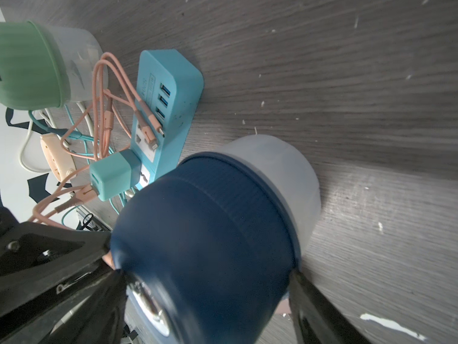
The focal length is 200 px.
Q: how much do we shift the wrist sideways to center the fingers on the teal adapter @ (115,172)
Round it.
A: Probably 4 inches left.
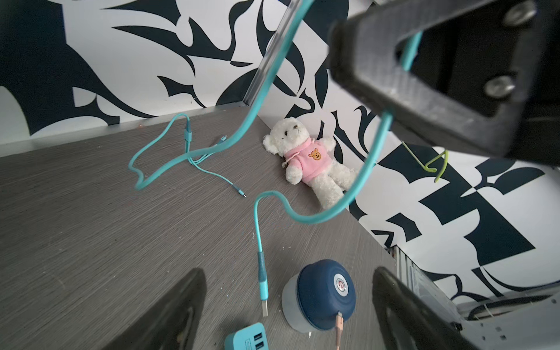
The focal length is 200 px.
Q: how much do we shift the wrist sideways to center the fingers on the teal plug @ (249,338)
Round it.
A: Probably 2 inches left.
